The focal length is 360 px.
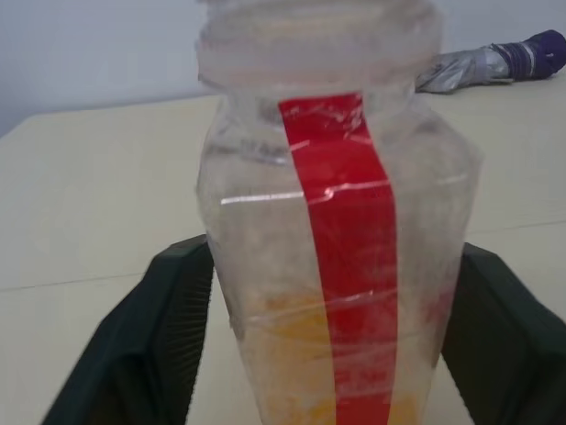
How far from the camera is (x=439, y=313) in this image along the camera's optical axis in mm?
74

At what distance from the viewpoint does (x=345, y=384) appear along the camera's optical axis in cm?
7.0

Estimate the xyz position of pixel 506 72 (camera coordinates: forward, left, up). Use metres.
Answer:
(0.448, -0.279, 0.175)

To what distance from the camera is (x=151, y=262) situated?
0.074 meters

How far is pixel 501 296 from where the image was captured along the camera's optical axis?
0.065 meters

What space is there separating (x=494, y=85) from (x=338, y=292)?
509mm

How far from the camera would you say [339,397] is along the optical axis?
0.236 feet

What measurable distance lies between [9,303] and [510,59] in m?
0.558

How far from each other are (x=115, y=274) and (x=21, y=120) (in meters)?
0.471

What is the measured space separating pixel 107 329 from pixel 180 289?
14 mm

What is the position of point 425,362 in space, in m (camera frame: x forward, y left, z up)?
(0.077, -0.030, -0.032)

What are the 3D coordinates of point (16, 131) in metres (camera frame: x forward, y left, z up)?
(0.515, 0.379, 0.115)

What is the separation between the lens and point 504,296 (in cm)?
6.5

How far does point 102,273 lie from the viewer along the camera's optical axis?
0.237m

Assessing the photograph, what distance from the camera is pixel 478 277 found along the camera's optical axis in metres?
0.071

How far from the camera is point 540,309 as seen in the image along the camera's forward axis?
62 millimetres

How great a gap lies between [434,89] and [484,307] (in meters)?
0.440
